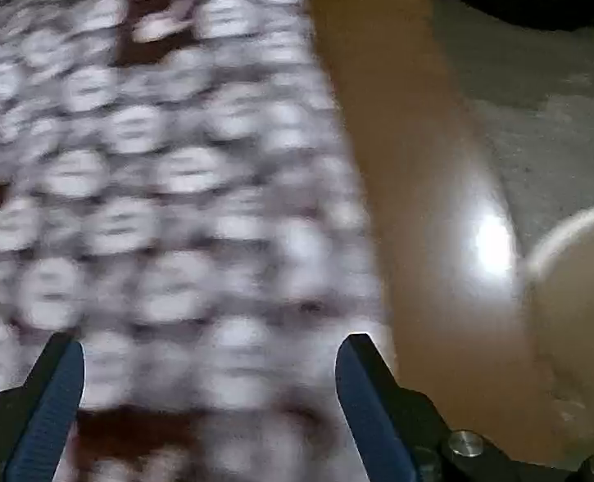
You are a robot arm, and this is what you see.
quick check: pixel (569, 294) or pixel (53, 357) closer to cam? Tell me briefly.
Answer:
Pixel (53, 357).
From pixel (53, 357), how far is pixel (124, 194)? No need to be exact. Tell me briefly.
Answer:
roughly 101 millimetres
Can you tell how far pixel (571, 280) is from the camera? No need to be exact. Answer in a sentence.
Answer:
I'd estimate 313 millimetres.
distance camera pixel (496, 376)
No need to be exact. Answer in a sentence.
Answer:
Pixel (496, 376) sits about 153 millimetres away.
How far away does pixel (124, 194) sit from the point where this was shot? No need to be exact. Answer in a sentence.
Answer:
It's about 190 millimetres away.
